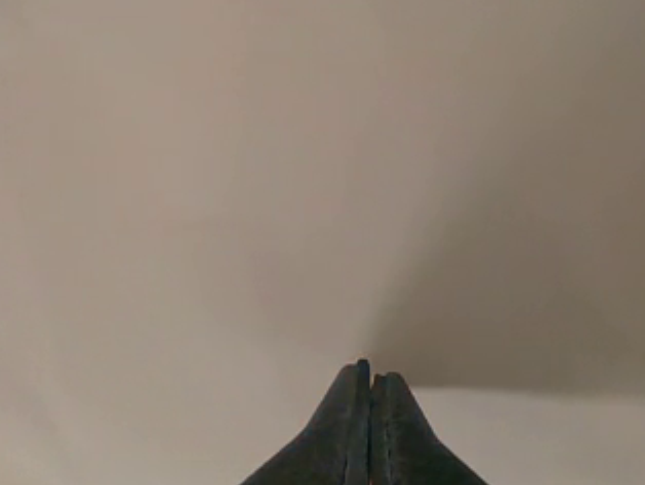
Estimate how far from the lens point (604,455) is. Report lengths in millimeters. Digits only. 143
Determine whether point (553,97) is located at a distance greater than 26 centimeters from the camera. No.
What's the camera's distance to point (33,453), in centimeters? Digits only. 19.1
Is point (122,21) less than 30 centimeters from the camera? Yes.
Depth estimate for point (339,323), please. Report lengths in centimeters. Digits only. 15.5
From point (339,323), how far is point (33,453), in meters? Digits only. 0.086
